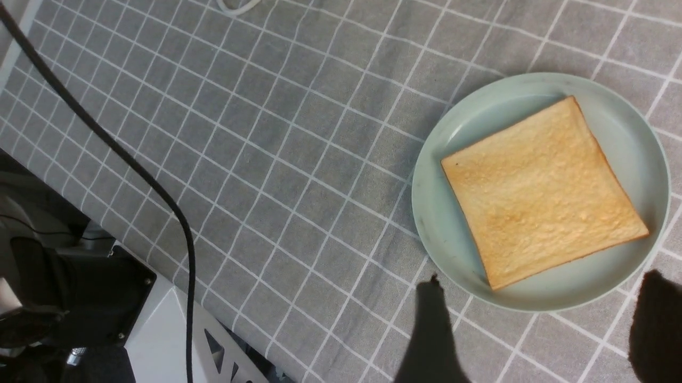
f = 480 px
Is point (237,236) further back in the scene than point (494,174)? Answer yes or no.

yes

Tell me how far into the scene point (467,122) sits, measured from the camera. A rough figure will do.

417 mm

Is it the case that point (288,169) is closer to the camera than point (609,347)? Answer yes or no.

no

